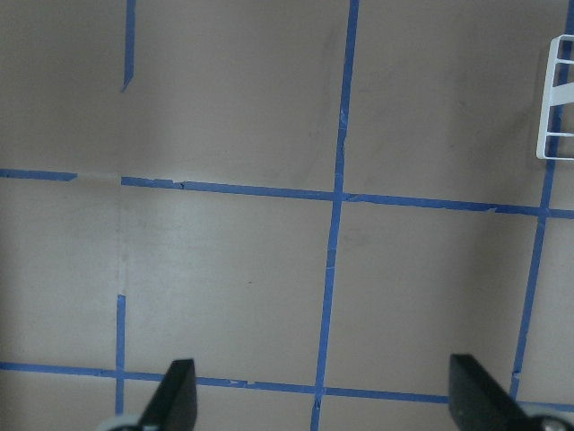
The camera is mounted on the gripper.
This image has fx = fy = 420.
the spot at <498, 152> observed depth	46.8 centimetres
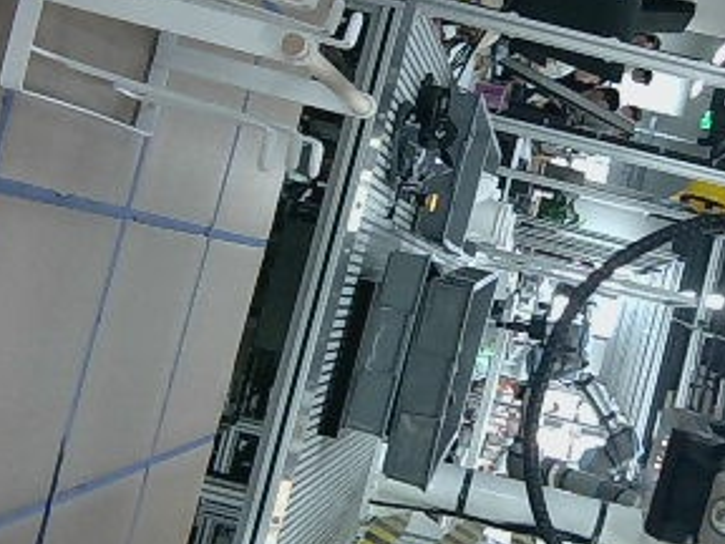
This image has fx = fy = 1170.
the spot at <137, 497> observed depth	121.6 centimetres
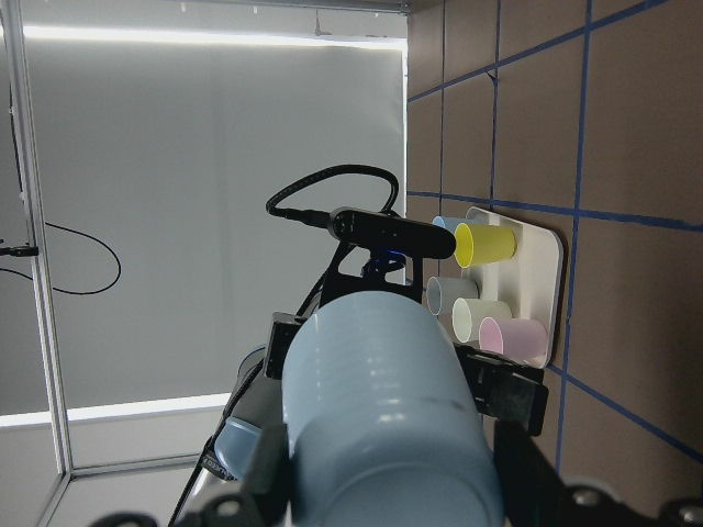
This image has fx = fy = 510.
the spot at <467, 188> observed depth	102.9 centimetres
